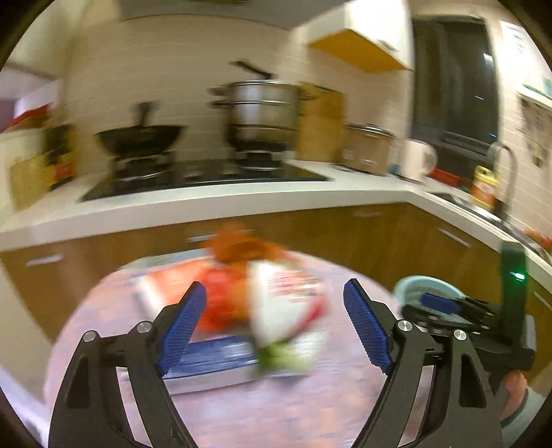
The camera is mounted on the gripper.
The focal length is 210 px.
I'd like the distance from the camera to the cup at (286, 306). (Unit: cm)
20.5 centimeters from the camera.
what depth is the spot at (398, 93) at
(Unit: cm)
That's 100.4 centimeters.
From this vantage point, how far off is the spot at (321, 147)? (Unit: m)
That's 1.115 meters.
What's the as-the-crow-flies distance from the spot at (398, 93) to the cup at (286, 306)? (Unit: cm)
I'd say 148.6 centimeters.
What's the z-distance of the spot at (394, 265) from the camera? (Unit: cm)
About 86.3 centimeters from the camera.
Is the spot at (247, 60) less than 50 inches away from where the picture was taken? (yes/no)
Yes
